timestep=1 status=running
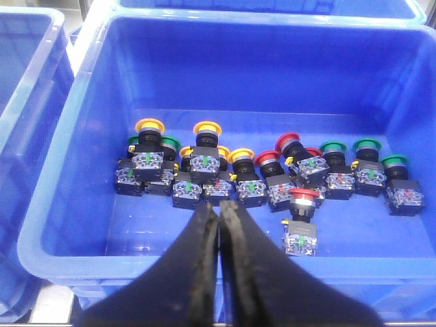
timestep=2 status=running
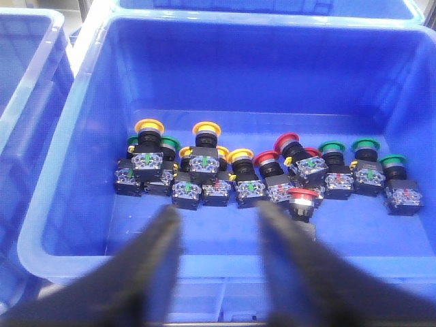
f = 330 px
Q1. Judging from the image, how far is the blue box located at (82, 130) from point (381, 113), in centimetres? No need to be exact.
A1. 45

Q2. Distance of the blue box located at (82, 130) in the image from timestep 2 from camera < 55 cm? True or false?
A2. true

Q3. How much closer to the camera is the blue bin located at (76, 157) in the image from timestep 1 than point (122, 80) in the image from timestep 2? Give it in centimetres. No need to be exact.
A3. 17

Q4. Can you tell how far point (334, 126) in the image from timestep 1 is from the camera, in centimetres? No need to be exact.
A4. 54

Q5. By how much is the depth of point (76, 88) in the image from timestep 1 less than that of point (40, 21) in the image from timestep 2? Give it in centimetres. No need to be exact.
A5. 9

